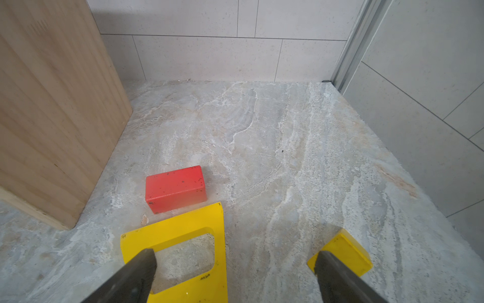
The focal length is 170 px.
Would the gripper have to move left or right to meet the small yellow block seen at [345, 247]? Right
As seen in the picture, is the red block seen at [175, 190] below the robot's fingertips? No
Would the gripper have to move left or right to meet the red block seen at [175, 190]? Left
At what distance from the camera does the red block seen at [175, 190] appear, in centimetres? Approximately 17.4 cm
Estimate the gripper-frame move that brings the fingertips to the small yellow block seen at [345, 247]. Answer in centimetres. Right 9.5 cm, down 4.0 cm, forward 3.8 cm
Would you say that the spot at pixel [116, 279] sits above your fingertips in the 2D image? No
